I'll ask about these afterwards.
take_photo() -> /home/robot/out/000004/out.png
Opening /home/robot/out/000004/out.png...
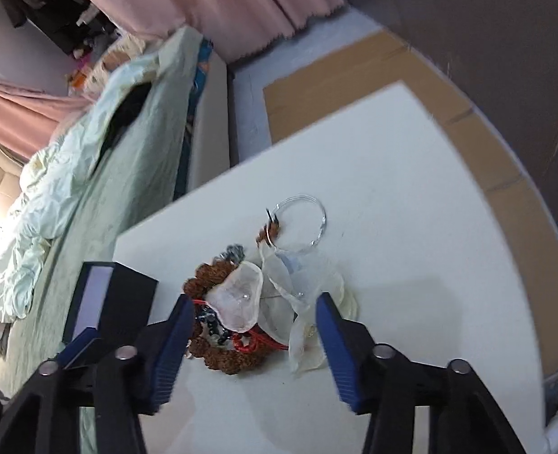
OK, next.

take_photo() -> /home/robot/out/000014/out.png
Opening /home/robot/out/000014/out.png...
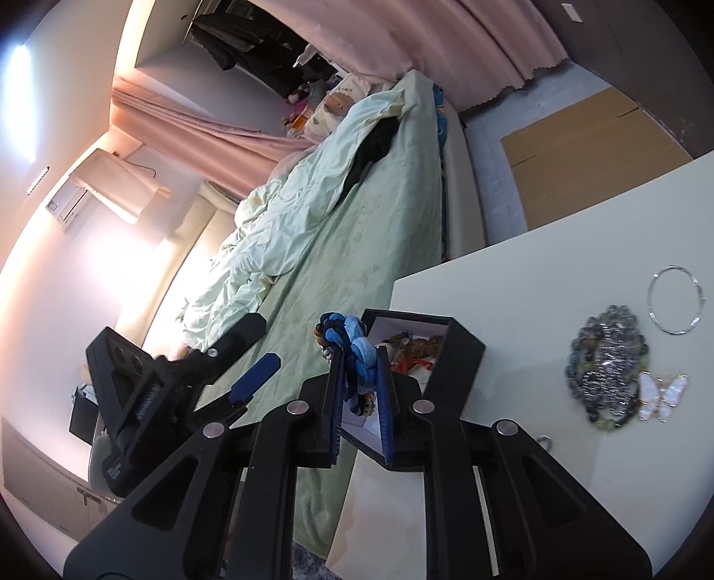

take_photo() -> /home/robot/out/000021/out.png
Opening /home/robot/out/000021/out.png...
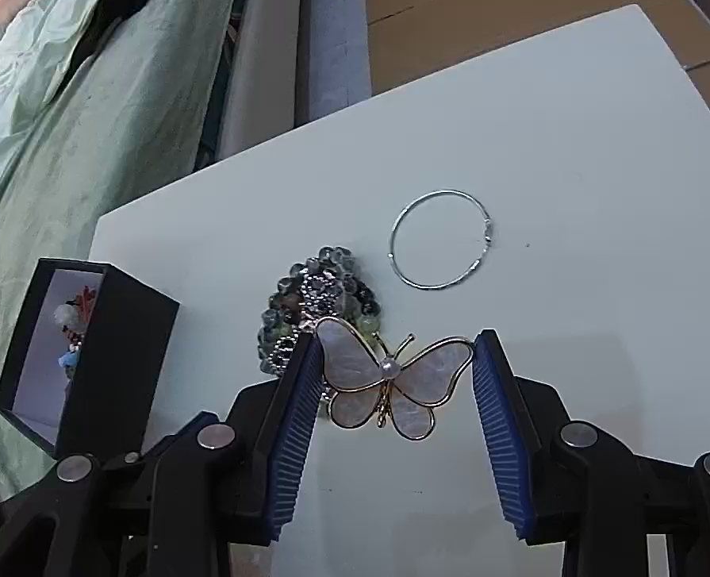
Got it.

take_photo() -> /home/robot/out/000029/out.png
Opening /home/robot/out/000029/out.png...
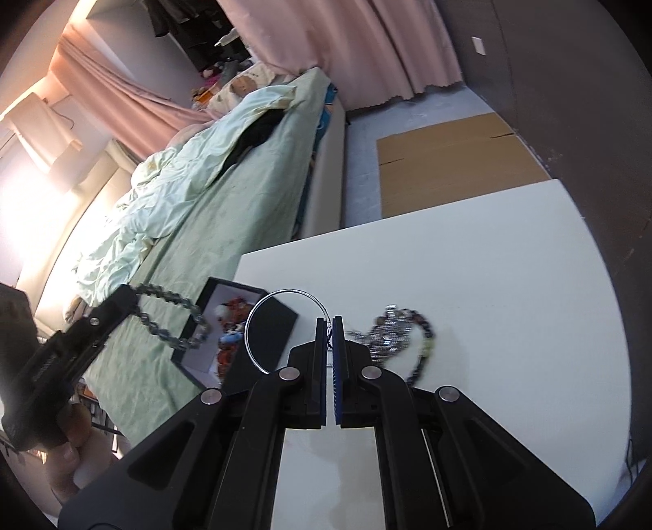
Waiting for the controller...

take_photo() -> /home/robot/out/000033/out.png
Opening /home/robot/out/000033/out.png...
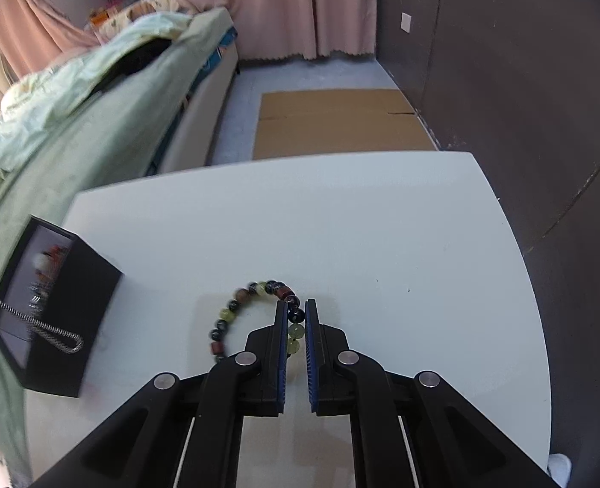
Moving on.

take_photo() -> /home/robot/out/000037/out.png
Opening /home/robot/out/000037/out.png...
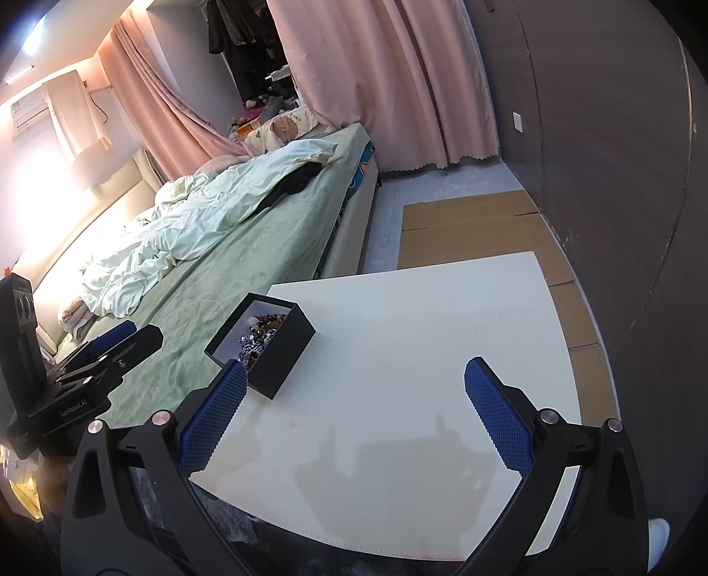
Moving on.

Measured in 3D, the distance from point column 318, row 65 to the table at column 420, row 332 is 157.5 cm.
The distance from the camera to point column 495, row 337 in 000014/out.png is 21.3 cm.
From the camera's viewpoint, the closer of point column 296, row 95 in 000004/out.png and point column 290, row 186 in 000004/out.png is point column 290, row 186 in 000004/out.png.
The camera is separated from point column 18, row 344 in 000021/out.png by 29.1 cm.
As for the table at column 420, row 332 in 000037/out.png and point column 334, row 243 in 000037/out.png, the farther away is point column 334, row 243 in 000037/out.png.
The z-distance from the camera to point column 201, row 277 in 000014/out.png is 141.6 cm.
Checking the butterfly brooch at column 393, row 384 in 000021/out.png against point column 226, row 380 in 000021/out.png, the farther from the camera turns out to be point column 226, row 380 in 000021/out.png.
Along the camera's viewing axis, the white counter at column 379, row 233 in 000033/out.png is 18.0 cm out.
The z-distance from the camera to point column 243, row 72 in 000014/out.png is 193.0 cm.
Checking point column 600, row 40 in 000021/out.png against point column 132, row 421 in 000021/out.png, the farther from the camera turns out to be point column 132, row 421 in 000021/out.png.
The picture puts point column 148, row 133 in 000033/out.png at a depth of 42.3 cm.
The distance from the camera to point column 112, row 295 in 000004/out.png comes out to 24.1 cm.
